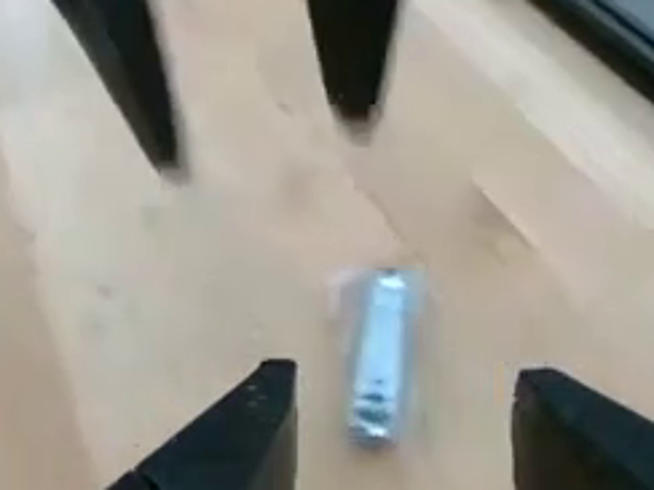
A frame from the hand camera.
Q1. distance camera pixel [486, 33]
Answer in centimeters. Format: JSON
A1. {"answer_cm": 47.3}

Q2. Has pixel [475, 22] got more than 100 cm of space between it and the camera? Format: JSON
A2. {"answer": false}

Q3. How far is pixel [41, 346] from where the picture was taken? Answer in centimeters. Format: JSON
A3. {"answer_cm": 31.1}

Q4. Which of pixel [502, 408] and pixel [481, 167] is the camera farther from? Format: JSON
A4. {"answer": "pixel [481, 167]"}

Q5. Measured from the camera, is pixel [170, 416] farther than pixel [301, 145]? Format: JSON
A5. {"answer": false}

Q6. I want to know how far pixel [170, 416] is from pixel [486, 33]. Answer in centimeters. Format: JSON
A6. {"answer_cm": 28.5}

